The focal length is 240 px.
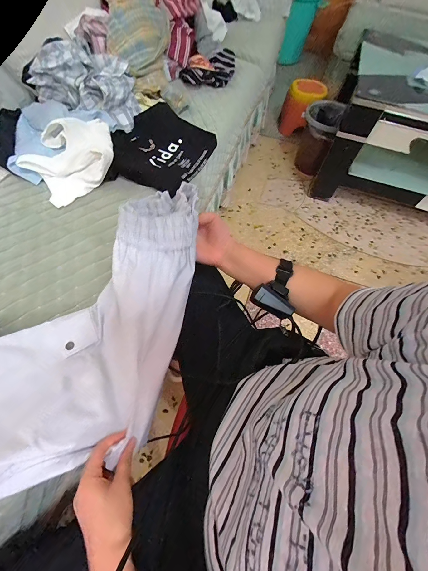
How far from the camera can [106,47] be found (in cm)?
81.8

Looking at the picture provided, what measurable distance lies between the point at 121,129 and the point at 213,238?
0.58 metres

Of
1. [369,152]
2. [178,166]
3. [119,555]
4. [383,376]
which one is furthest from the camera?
[369,152]

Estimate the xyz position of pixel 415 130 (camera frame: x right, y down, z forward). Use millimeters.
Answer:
(740, -571, 900)

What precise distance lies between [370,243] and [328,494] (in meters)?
1.26

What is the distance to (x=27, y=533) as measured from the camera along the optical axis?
40.7 centimetres

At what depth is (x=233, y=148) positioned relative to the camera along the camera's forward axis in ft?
3.29

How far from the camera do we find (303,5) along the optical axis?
1.46m

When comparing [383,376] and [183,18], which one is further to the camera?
[183,18]

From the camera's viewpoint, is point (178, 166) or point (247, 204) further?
point (247, 204)

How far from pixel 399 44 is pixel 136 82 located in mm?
1041

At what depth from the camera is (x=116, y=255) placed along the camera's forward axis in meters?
0.33

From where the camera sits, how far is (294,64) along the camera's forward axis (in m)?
1.91

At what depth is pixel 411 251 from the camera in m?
1.18

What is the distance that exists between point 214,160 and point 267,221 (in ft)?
1.60

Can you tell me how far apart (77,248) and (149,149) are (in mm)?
400

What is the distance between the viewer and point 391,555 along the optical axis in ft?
0.48

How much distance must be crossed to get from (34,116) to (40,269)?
50.9 cm

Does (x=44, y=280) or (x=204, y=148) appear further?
(x=204, y=148)

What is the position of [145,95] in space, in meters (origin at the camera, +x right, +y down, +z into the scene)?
(-0.218, -0.607, 0.780)

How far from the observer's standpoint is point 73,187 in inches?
25.65

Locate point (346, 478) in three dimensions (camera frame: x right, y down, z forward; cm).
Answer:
(10.2, 14.9, 18.8)

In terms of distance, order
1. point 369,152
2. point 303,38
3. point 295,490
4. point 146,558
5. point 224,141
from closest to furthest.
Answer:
point 295,490, point 146,558, point 224,141, point 369,152, point 303,38
